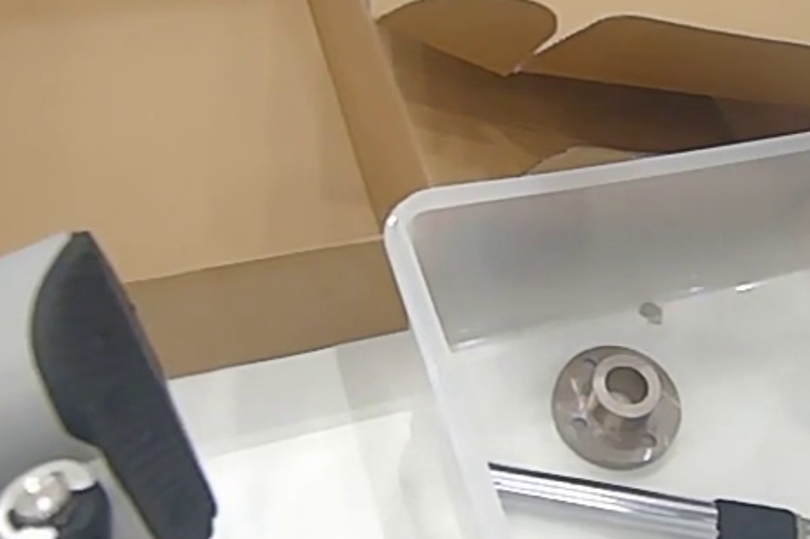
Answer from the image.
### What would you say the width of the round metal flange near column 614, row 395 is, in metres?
0.058 metres

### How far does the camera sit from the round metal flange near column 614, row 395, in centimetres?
37.4 centimetres

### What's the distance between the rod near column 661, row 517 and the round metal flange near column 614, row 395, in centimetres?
6.0 centimetres

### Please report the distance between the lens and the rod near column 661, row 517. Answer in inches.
13.2 inches

